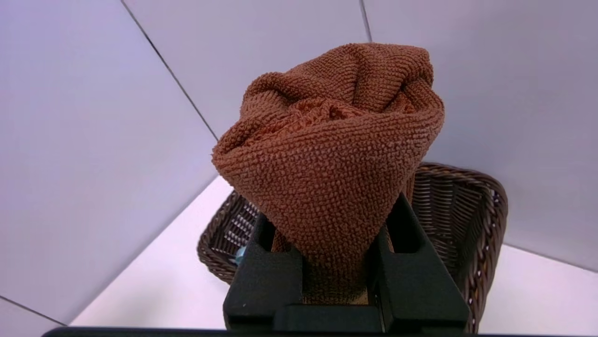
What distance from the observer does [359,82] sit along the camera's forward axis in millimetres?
88

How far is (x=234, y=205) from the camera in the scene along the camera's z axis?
395mm

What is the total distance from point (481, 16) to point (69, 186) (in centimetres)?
55.0

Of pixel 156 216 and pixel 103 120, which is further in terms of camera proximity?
pixel 156 216

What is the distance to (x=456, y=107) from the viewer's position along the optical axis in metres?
0.25

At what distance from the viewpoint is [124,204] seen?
1.717 feet

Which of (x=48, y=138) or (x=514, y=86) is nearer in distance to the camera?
(x=514, y=86)

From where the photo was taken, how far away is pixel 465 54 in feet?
0.71

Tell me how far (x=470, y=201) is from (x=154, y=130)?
0.50 metres

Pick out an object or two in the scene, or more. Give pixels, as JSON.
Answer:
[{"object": "brown cloth", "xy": [331, 154]}]

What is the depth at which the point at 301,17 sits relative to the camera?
279 millimetres

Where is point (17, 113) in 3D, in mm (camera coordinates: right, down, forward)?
(-373, -75, 395)

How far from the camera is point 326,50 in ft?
0.96

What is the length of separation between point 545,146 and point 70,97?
22.20 inches

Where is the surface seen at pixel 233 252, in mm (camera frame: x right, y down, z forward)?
(-85, 103, 382)

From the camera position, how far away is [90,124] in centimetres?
45.7

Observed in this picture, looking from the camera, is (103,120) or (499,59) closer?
(499,59)

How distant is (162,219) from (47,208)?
181 millimetres
